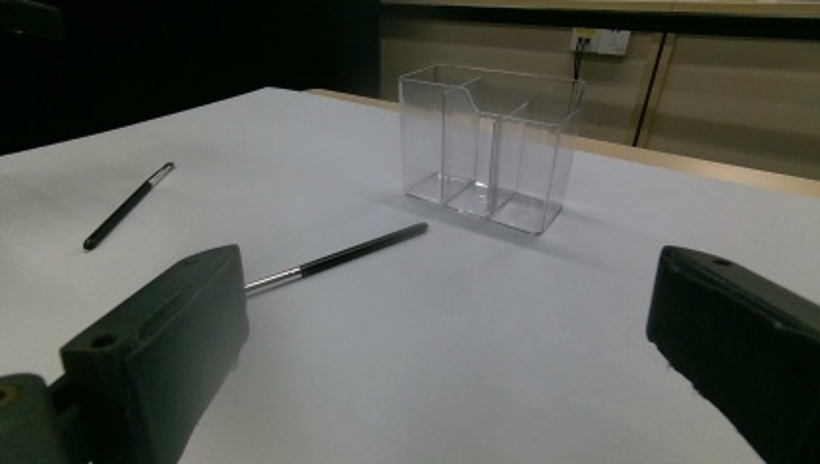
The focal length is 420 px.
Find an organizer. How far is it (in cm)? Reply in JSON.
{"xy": [494, 145], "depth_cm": 29.5}
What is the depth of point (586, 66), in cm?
138.6
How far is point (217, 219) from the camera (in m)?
0.34
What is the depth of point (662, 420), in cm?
18.4
